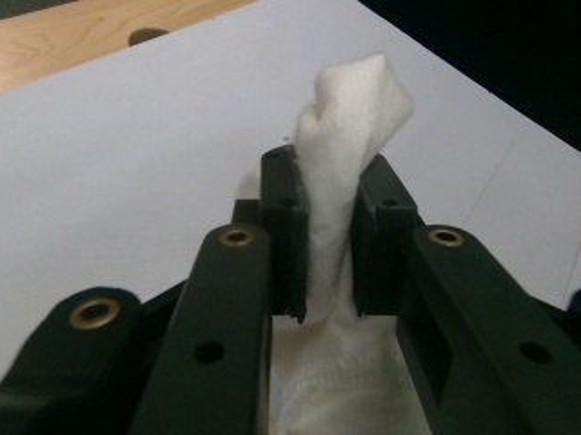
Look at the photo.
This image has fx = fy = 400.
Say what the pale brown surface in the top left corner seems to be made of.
Wood
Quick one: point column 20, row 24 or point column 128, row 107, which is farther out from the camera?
Point column 20, row 24.
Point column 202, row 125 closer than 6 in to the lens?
No.
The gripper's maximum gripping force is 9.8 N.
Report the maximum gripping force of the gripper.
The gripper's maximum gripping force is 9.8 N.
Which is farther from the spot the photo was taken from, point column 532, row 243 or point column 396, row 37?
Point column 396, row 37.
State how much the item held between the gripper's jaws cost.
I can't tell from the photo how much the held item cost.
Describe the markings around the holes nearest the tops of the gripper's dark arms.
The holes are ringed with brass-coloured metal.
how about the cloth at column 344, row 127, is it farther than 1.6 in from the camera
Yes.
